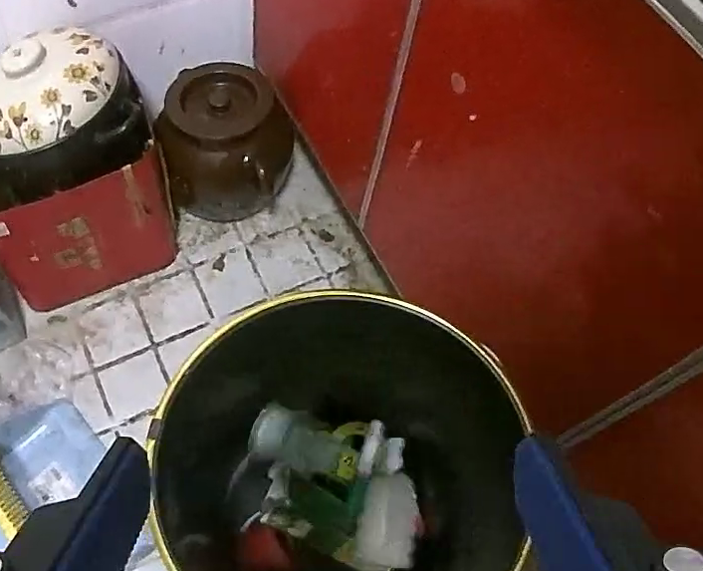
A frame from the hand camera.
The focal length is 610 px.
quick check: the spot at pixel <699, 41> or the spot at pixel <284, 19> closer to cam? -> the spot at pixel <699, 41>
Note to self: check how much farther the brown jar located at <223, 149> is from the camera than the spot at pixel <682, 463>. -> 16.5 in, approximately.
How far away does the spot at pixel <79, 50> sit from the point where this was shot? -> That's 27.3 in.
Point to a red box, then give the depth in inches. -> <84, 241>, 31.0 in
